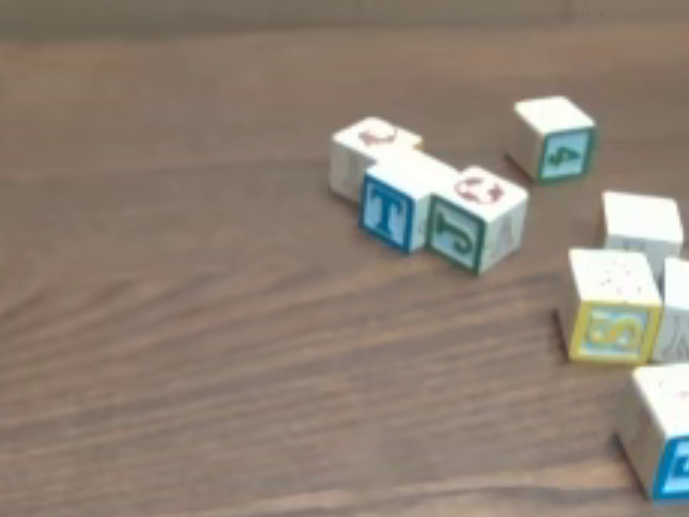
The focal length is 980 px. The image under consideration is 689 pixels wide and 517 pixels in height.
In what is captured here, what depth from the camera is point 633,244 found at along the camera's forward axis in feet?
1.300

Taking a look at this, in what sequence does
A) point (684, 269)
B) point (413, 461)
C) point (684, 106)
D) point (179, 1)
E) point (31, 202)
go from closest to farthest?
point (413, 461), point (684, 269), point (31, 202), point (684, 106), point (179, 1)

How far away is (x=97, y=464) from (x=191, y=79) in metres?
0.287

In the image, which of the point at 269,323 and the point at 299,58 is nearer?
the point at 269,323

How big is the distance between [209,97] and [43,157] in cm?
10.3

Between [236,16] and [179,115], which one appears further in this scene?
[236,16]

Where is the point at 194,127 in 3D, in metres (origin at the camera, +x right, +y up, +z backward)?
(-0.079, 0.069, -0.506)

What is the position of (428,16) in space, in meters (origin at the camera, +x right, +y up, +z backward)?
(0.055, 0.160, -0.635)

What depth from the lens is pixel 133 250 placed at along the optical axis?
16.41 inches

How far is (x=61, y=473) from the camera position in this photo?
318 mm

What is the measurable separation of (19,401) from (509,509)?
0.169 meters

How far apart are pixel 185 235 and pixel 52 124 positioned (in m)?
0.126

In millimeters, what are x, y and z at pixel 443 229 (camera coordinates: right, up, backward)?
(42, 13, -416)

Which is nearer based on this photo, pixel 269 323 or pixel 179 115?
pixel 269 323

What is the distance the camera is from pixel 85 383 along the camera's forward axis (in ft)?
1.153

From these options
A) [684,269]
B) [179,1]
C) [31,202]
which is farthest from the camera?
[179,1]

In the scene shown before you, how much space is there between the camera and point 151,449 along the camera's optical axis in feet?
1.079

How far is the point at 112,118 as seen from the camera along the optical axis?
0.511 metres

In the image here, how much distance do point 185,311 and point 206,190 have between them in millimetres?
88

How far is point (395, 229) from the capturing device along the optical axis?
0.424 metres

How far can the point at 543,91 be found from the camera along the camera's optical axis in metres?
0.561

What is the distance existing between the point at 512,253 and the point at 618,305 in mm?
77

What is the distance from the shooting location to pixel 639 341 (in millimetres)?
368
